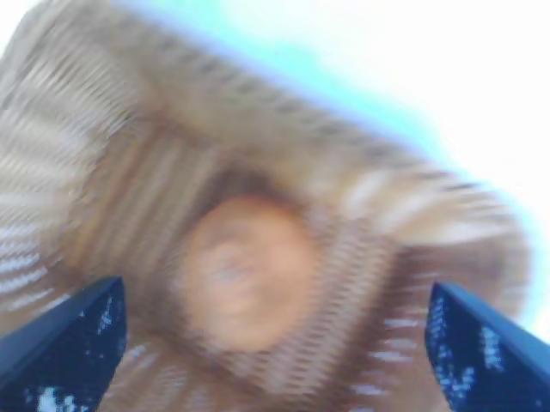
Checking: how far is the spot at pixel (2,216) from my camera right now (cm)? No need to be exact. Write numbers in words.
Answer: Twenty-four centimetres.
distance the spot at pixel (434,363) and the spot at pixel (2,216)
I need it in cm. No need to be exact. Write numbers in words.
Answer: Twenty-three centimetres.
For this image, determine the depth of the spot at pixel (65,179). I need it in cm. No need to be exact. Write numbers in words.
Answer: Twenty-seven centimetres.
